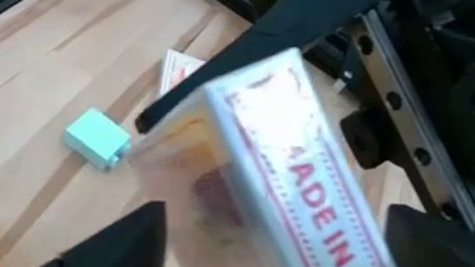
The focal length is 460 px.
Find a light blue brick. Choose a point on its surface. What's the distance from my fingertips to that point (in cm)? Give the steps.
Where the fingertips would meet: pixel (278, 221), depth ≈ 10.9 cm
Light blue brick: pixel (97, 138), depth ≈ 35.1 cm
Forward = object depth - fingertip depth = 35.1 - 10.9 = 24.2 cm
Right of the fingertips ≈ -11.4 cm
Down from the fingertips ≈ -2.2 cm
Distance = √(forward² + right² + down²) = √(24.2² + (-11.4)² + (-2.2)²) = 26.8 cm
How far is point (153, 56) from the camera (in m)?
0.45
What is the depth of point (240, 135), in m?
0.07
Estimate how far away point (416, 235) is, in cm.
9.0
